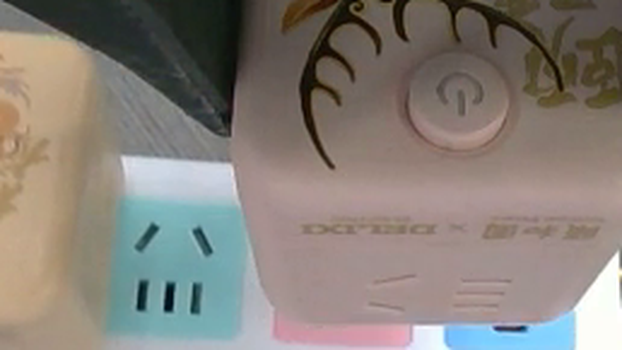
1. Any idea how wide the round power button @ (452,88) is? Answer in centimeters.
1.3 centimeters
